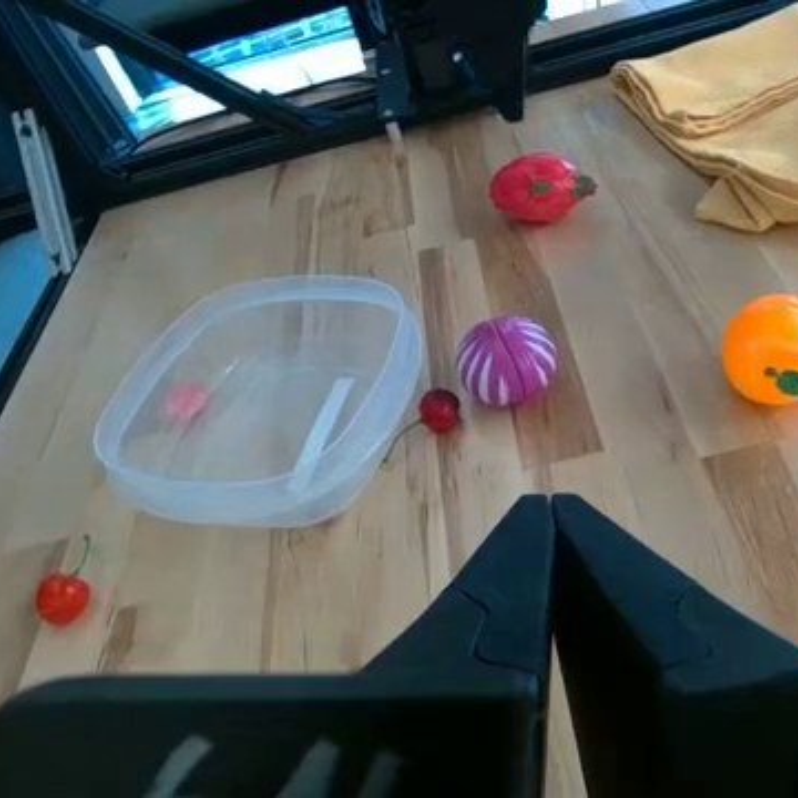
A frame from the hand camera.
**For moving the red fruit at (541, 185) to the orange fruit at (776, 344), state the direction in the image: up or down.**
Down

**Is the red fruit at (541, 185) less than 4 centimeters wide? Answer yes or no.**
No

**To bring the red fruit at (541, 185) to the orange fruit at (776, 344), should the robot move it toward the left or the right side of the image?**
Right

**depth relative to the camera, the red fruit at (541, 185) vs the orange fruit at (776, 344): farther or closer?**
Farther

